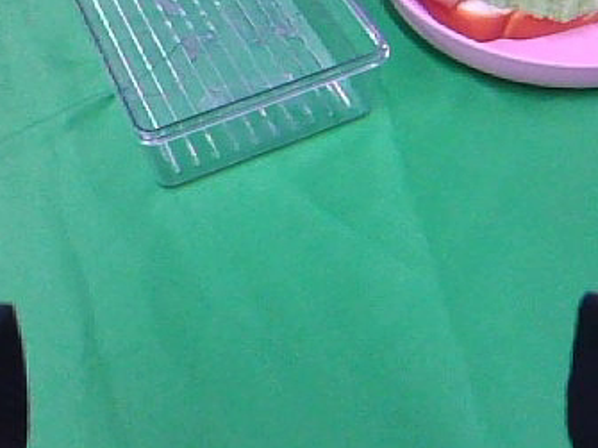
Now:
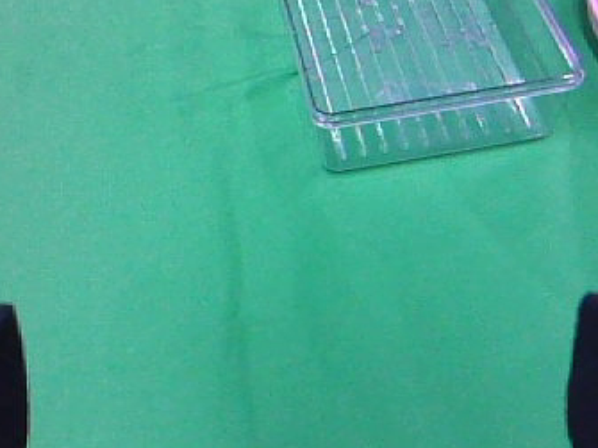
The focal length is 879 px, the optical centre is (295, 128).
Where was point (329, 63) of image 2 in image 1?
[146, 79]
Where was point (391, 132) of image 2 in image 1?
[220, 137]
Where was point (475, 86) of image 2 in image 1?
[293, 77]
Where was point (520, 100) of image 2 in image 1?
[337, 83]
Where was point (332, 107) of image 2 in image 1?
[157, 123]
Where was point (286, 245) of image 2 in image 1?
[133, 270]
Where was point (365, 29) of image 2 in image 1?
[176, 39]
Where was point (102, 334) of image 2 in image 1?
out of view
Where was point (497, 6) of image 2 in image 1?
out of view
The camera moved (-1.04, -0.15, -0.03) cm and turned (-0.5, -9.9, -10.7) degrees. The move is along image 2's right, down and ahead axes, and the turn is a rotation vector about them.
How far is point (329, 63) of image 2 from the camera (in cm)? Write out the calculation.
Same point in image 1: (146, 79)
Lens distortion: small
Corrected for the turn = (146, 79) rotated by (0.5, 9.9, 10.7) degrees = (311, 60)
Parallax in x = 311 - 329 = -18 px
Pixels from centre = 311 - 295 = 16 px
Depth = (focal length * move right - pixels from centre * move ahead) / parallax = (879 * (-1.04) - 16 * (-0.03)) / (-18) = (-914.16 - (-0.48)) / (-18) = -913.68 / (-18) = 50.8 cm
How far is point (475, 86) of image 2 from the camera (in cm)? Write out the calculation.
Same point in image 1: (293, 77)
Lens distortion: small
Corrected for the turn = (293, 77) rotated by (0.5, 9.9, 10.7) degrees = (456, 83)
Parallax in x = 456 - 475 = -19 px
Pixels from centre = 456 - 295 = 161 px
Depth = (focal length * move right - pixels from centre * move ahead) / parallax = (879 * (-1.04) - 161 * (-0.03)) / (-19) = (-914.16 - (-4.83)) / (-19) = -909.33 / (-19) = 47.9 cm
